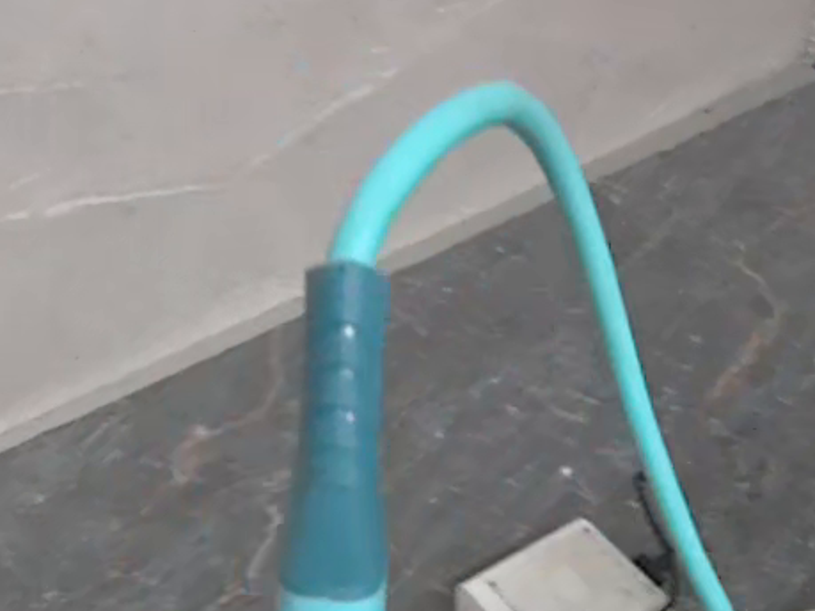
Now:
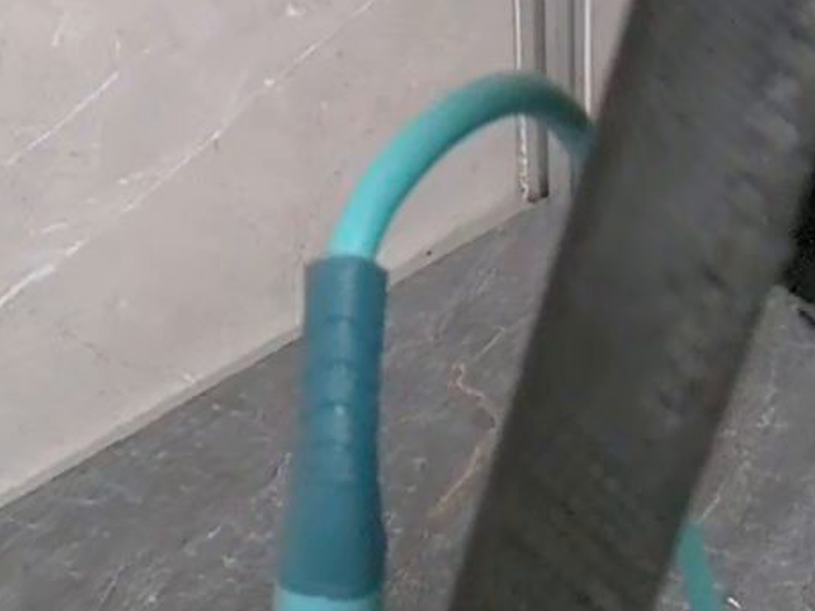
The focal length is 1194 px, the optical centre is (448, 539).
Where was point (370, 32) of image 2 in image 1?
out of view
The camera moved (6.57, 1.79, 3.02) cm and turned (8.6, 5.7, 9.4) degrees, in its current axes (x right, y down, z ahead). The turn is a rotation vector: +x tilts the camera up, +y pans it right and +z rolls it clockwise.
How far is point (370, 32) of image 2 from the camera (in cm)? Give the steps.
Same point in image 1: out of view, so can't triangulate
Estimated depth: about 66.7 cm
